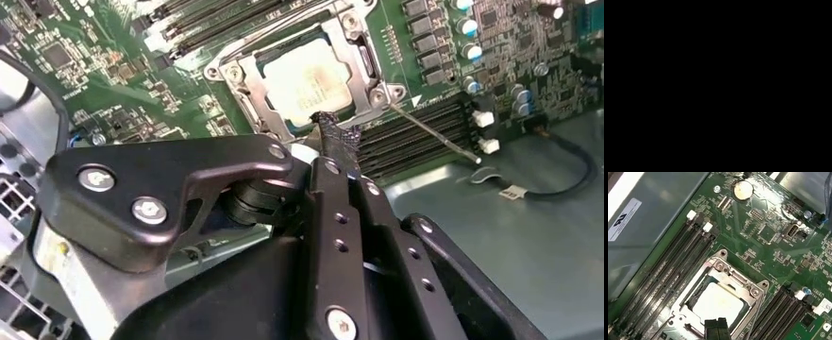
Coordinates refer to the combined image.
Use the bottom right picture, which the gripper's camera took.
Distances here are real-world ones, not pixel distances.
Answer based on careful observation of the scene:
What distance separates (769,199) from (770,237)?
0.135ft

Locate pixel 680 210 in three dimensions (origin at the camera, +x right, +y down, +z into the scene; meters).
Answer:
(-0.042, -0.048, 0.227)

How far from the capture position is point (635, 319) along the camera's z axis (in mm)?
231

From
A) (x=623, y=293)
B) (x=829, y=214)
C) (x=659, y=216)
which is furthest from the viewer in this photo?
(x=623, y=293)

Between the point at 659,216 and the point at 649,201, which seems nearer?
the point at 649,201

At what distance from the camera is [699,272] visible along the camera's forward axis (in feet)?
0.760

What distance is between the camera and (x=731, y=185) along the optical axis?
0.229 metres

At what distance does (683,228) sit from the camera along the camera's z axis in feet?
0.747

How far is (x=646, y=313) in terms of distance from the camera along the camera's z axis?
23.3 cm

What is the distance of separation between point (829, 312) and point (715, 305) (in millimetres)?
122

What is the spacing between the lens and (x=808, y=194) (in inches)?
9.80

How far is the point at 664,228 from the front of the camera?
0.222 meters

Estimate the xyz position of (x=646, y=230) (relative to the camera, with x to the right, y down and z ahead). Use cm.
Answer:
(-6.0, -2.1, 17.1)

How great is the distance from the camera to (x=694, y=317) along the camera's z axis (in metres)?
0.229

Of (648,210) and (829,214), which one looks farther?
(829,214)

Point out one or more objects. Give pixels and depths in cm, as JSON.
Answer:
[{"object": "cpu cover", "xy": [749, 293], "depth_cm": 23.2}]

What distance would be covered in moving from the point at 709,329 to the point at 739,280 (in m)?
0.095

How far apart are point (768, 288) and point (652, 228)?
137 millimetres
